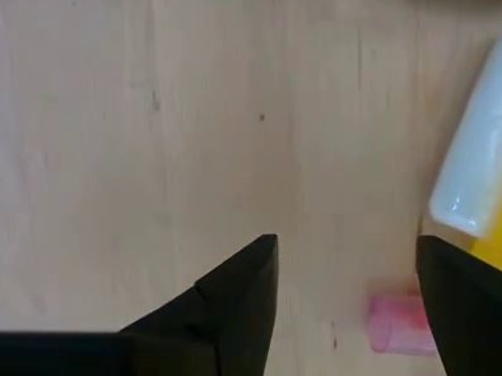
For someone standing in front of the camera and facing it, is the white tube to their left or right?
left
If you stood beside the camera facing the same way as the lens, which side is the white tube on, right or left?
right
